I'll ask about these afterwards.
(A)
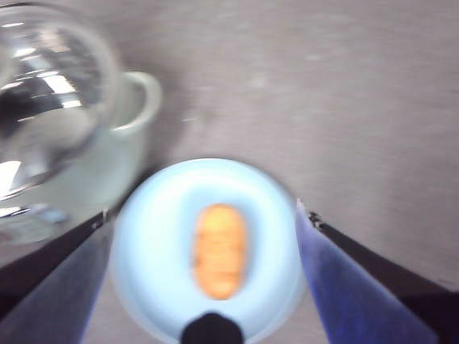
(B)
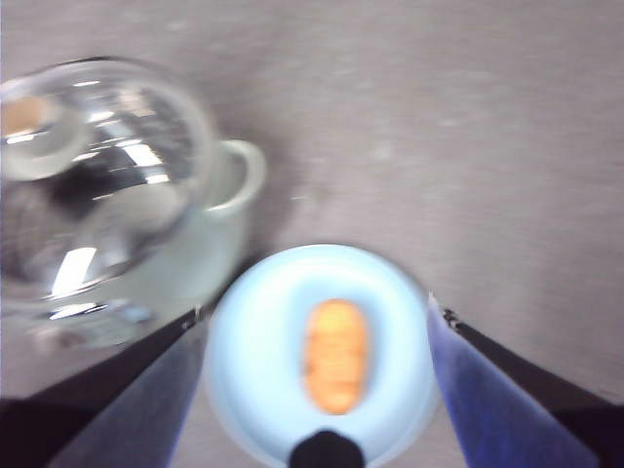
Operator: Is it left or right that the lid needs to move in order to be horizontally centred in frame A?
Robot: right
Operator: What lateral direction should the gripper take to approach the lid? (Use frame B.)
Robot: left
